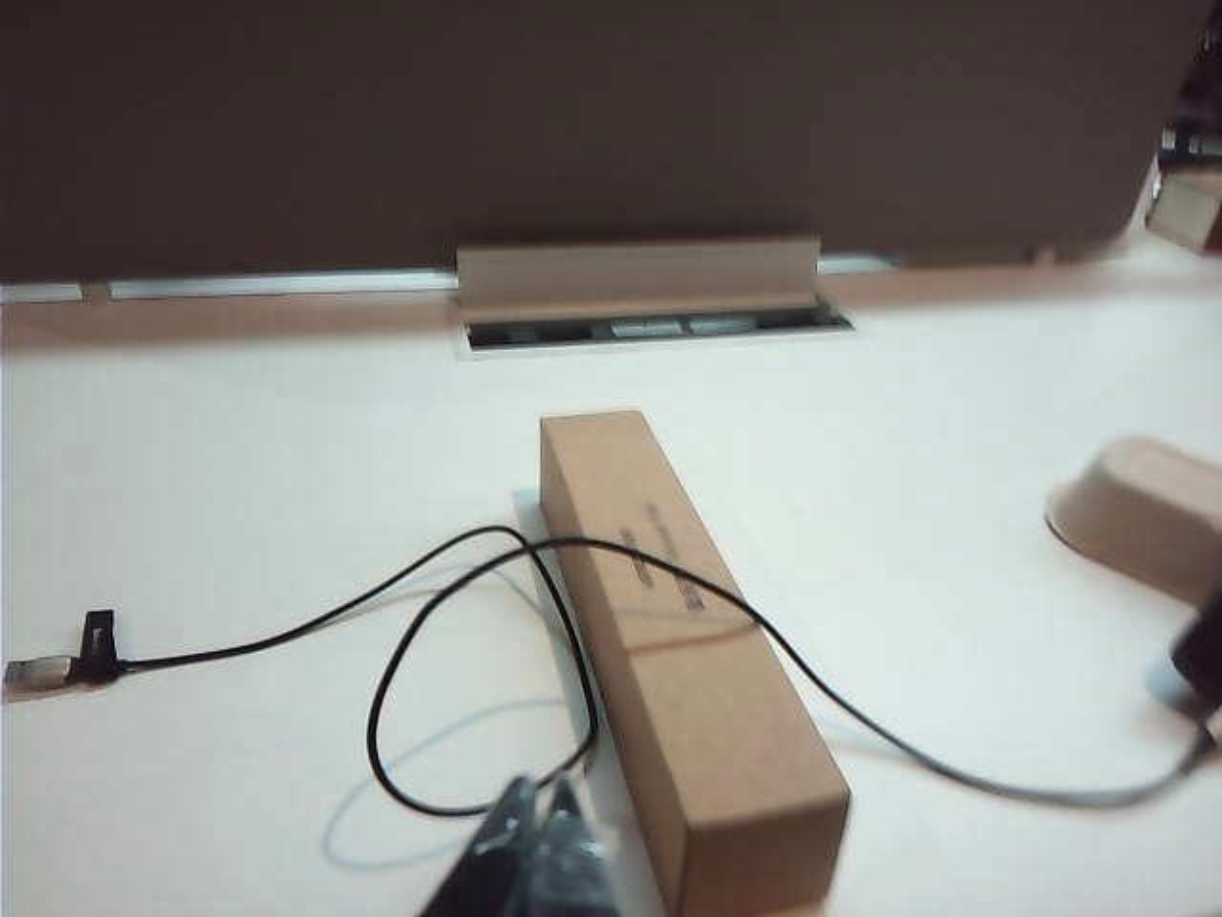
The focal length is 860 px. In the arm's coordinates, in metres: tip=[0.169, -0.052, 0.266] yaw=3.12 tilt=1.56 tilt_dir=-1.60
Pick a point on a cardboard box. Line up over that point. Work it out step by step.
Cardboard box: pixel (739, 793)
Spot straight below the gripper: below the picture
Error right in the picture ≈ 0.058 m
Error up in the picture ≈ 0.153 m
Picture right, in the arm's axes = (cos(yaw), sin(yaw)) = (cos(3.12), sin(3.12)) = (-1.000, 0.022)
Picture up, in the arm's axes = (-sin(yaw), cos(yaw)) = (-0.022, -1.000)
Move = error right × picture right + error up × picture up = 0.058 × (-1.000, 0.022) + 0.153 × (-0.022, -1.000) = (-0.061, -0.152) m
New position = tip + move = (0.169, -0.052) + (-0.061, -0.152) = (0.108, -0.204) m
Length of the move = √((-0.061)² + (-0.152)²) = 0.164 m
Lined up to begin with (within 0.02 m)? 0.164 ≥ 0.02, so no
